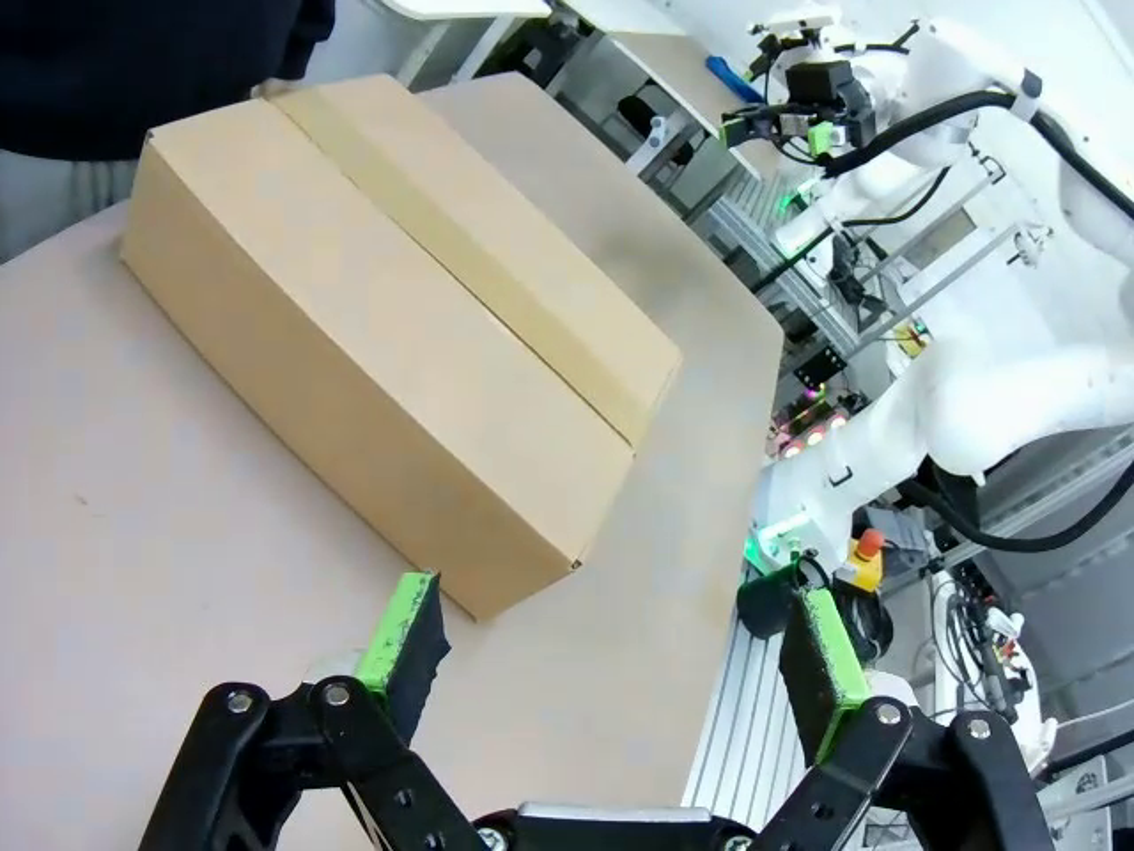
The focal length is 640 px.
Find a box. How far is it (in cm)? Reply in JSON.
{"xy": [422, 406], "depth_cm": 31.9}
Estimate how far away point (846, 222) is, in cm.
175.7
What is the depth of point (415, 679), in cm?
11.5
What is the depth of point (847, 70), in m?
0.513
